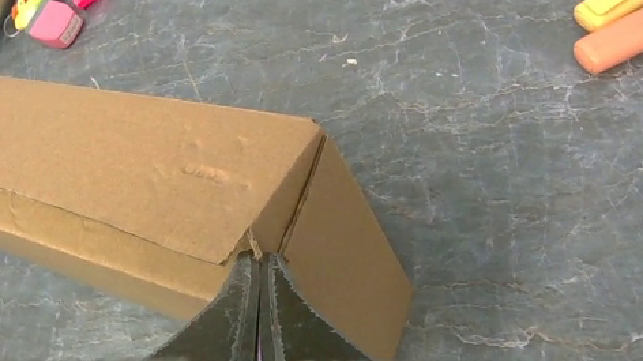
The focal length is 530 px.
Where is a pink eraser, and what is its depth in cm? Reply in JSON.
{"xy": [55, 25], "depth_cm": 51.7}
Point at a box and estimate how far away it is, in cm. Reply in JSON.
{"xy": [132, 195], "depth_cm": 15.8}
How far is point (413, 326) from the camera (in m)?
0.30
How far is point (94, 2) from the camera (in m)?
0.54
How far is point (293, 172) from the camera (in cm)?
15.4
